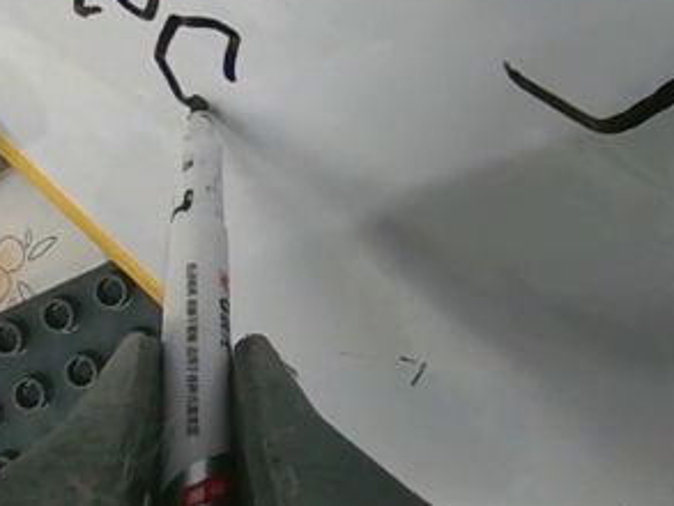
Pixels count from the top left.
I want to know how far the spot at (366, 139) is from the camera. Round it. 16 centimetres
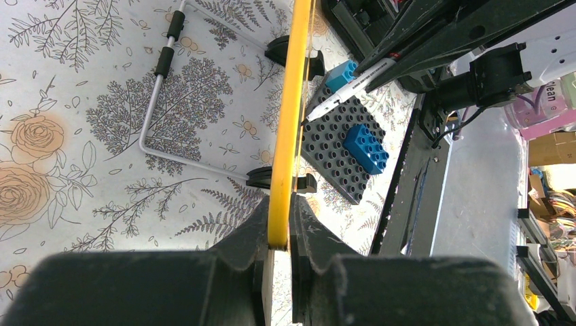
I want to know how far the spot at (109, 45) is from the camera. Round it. 23 centimetres
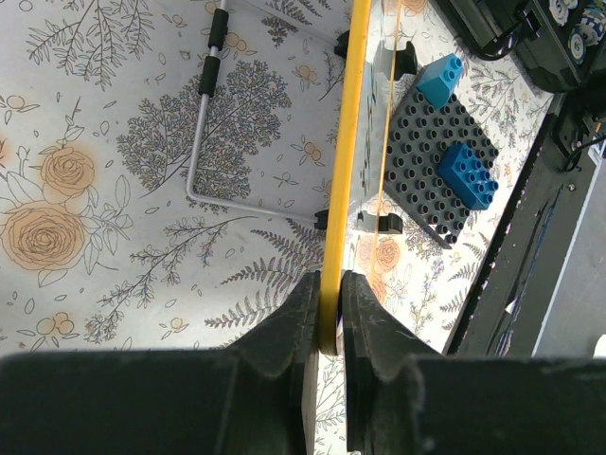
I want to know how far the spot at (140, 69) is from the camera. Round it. 27 centimetres
